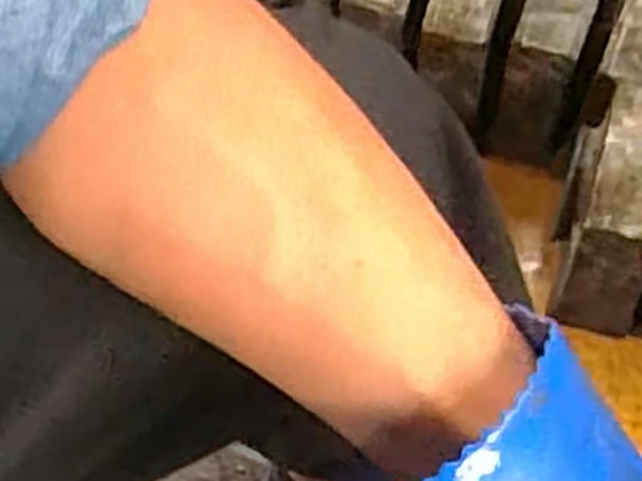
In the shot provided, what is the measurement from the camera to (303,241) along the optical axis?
28.7cm

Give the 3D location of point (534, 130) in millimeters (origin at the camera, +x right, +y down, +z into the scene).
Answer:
(210, -108, 997)

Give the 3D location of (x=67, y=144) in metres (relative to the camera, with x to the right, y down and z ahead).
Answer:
(-0.073, -0.028, 0.291)

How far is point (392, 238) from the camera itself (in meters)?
0.296

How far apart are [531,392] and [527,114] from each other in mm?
745

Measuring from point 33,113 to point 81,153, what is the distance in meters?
0.019

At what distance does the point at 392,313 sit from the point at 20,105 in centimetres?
11.7

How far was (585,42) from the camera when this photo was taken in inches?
35.98

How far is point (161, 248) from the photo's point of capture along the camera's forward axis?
0.292m

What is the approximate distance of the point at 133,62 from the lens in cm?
28.4

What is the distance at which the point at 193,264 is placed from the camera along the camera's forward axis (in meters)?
0.290

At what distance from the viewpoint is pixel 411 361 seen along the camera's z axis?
0.928 feet

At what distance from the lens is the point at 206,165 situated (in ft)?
0.932

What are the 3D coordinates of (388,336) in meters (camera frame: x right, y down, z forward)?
(0.019, 0.027, 0.285)

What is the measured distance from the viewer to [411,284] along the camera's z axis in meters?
0.293
